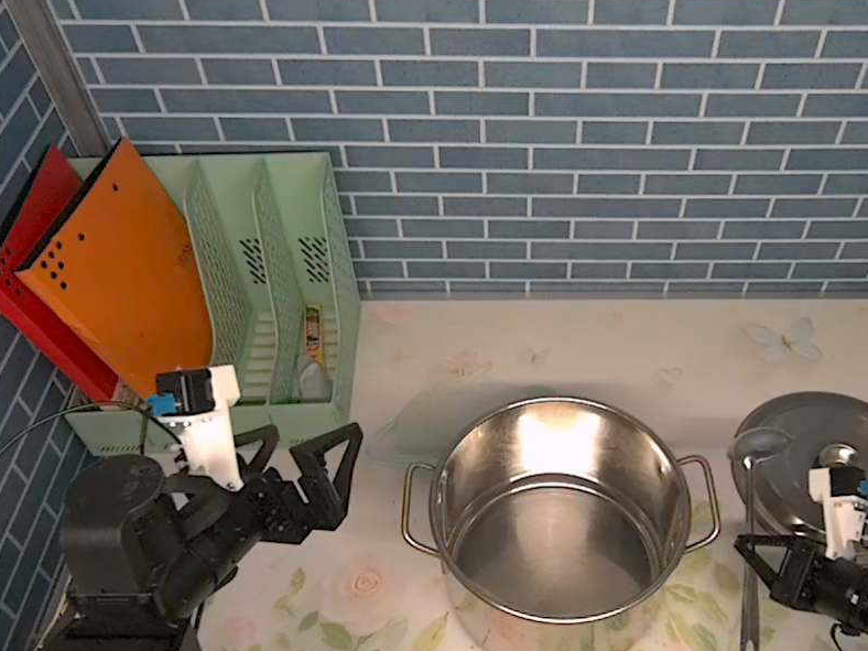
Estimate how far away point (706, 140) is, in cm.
105.5
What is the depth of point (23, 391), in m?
0.908
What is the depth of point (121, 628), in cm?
50.5
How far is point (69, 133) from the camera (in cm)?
100.8
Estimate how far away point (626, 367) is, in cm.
114.7
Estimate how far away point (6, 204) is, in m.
0.884
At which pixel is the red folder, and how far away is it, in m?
(55, 182), 0.917 m
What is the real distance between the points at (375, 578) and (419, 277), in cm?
48.6
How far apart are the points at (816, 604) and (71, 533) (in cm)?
63.0
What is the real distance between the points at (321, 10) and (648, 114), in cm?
41.1
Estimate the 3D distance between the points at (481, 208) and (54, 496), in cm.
64.9
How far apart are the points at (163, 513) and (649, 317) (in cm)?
84.6
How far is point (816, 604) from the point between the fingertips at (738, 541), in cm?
11.1
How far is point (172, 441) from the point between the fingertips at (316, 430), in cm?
13.7
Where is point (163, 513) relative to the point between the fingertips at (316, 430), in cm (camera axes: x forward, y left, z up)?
-18.3, 4.7, -3.7
